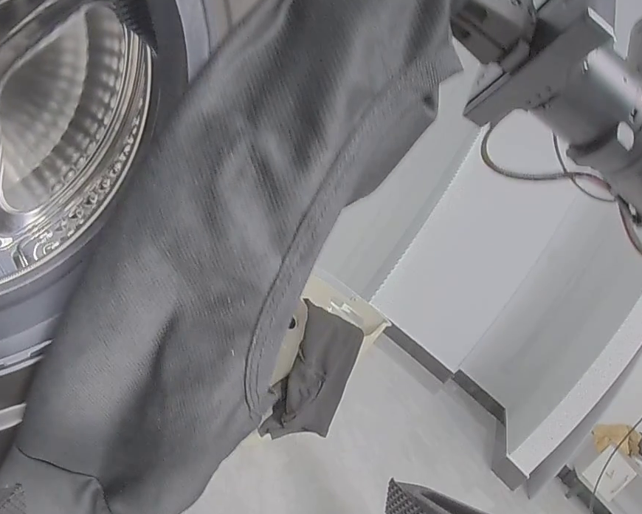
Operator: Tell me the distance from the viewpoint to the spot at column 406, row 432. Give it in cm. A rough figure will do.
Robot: 133 centimetres.
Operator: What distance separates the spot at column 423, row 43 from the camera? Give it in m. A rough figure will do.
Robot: 0.16 metres.
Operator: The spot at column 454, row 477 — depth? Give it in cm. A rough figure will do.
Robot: 126 centimetres.
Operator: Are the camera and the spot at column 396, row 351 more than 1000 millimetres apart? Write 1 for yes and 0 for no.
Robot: 1
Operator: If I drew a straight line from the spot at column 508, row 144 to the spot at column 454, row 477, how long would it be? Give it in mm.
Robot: 1776 millimetres.
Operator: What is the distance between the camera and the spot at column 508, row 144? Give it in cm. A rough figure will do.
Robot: 219 centimetres.
